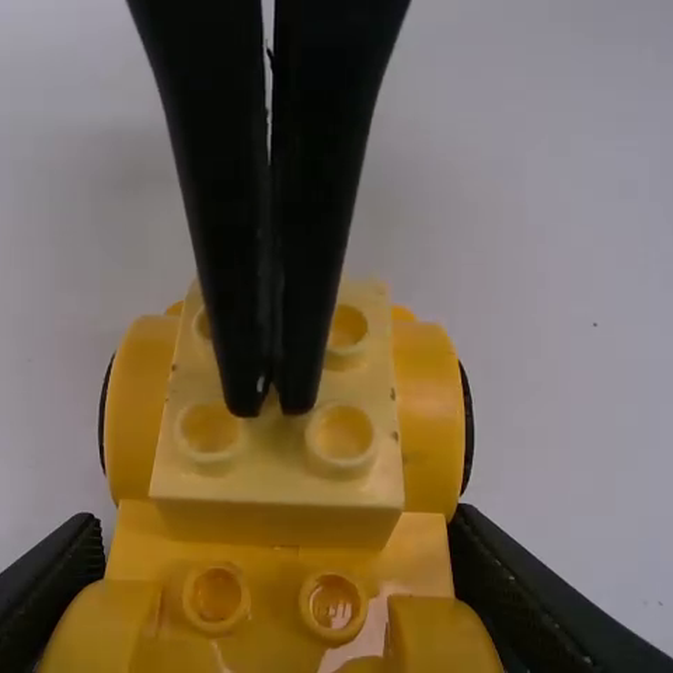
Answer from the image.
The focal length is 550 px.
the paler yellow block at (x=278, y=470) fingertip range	0.03 m
